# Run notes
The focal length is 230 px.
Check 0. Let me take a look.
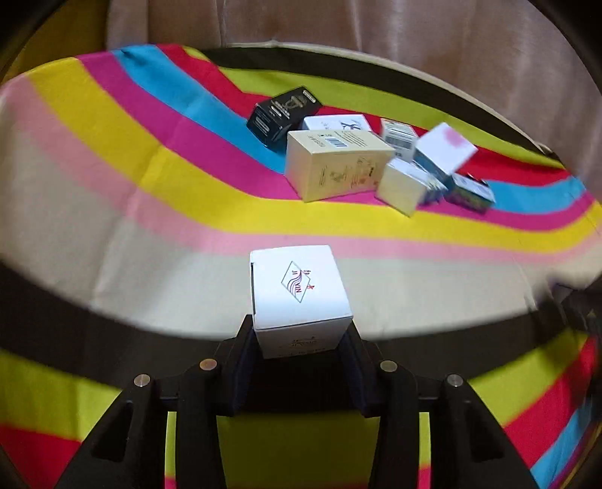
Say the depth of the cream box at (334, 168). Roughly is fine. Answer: 8 inches.
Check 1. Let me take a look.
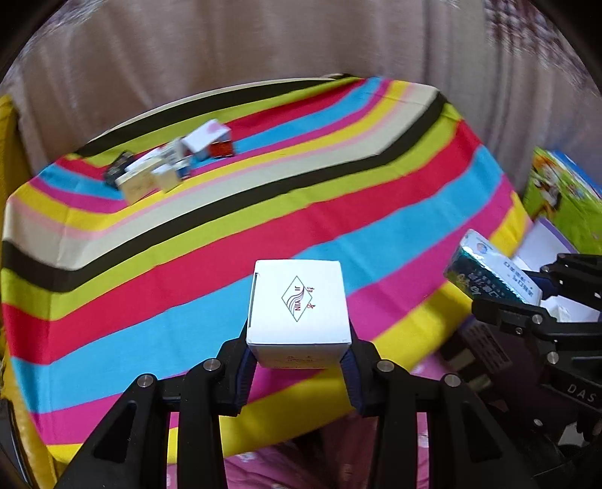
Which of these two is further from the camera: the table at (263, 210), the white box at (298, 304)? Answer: The table.
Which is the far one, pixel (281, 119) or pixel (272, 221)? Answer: Pixel (281, 119).
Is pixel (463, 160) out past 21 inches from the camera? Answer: Nope.
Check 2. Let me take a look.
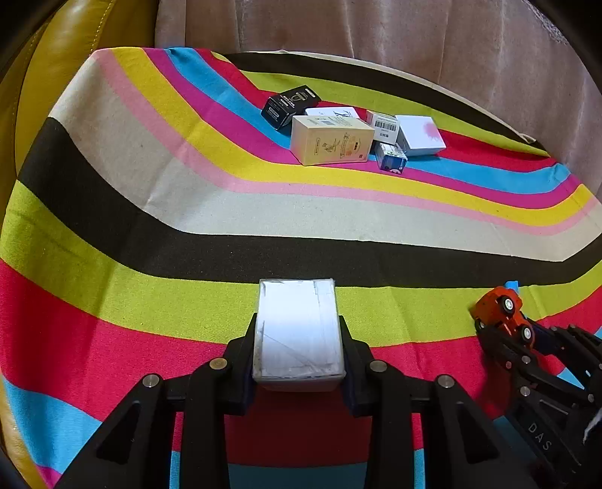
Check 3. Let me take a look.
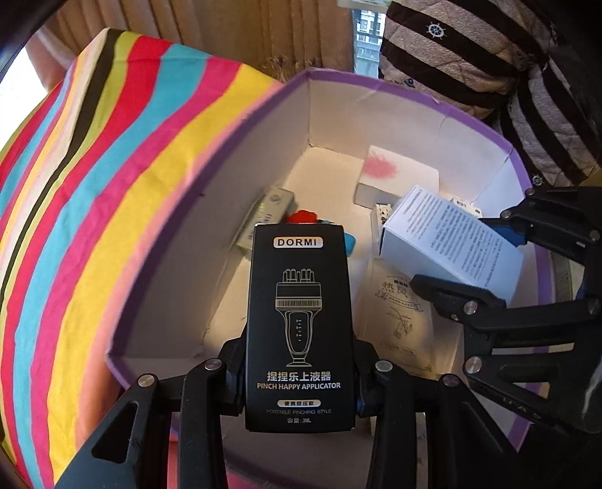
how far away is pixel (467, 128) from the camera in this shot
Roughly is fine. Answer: 7 inches.
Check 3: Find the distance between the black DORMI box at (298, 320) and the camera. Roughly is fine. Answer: 3 inches.
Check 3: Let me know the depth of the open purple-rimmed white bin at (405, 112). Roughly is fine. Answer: 8 inches.
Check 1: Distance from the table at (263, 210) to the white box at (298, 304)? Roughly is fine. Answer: 8 inches.
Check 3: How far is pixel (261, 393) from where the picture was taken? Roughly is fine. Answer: 3 inches.
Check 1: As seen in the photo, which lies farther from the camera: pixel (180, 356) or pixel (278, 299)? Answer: Pixel (180, 356).
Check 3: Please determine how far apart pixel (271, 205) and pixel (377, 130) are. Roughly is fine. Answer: 6 inches.
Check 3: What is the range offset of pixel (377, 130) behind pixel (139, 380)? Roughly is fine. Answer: 7 inches.
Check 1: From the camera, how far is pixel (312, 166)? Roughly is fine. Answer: 15 inches.
